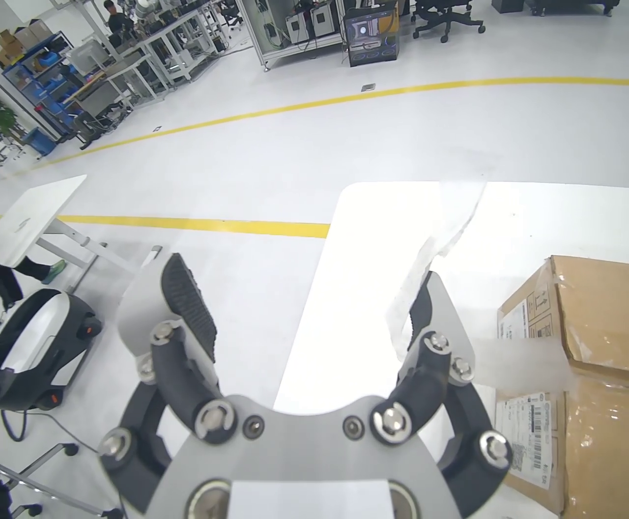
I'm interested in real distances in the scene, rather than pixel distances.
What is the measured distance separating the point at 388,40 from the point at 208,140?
2.036 m

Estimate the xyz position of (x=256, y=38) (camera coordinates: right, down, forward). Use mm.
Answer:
(-611, -2749, 2726)

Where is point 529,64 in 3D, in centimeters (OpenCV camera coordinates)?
(176.8, -157.0, 162.5)

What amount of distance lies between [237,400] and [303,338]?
1.297 ft

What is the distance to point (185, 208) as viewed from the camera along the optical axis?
74.20 inches

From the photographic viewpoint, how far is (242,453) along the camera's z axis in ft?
0.177

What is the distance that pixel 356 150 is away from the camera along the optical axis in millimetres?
1638

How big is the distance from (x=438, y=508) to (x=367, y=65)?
121.29 inches

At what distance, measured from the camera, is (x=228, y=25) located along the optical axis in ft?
14.559

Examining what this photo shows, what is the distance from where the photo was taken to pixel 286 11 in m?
2.546

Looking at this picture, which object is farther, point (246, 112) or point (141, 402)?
point (246, 112)

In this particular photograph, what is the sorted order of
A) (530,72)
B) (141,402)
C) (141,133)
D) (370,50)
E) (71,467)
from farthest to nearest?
(141,133)
(370,50)
(530,72)
(71,467)
(141,402)

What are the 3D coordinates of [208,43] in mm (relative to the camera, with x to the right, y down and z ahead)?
(-1739, -3860, 3893)

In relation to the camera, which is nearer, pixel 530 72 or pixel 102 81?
pixel 530 72

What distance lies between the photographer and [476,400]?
0.239 feet

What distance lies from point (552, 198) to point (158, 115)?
4.475 meters

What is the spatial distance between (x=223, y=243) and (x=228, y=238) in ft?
0.149

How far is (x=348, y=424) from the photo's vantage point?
2.37 inches

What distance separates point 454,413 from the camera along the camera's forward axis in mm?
75

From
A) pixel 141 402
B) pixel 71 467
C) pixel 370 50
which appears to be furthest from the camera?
pixel 370 50

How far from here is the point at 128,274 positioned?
5.455 ft

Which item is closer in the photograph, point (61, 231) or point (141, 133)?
point (61, 231)

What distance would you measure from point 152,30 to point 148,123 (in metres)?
1.540
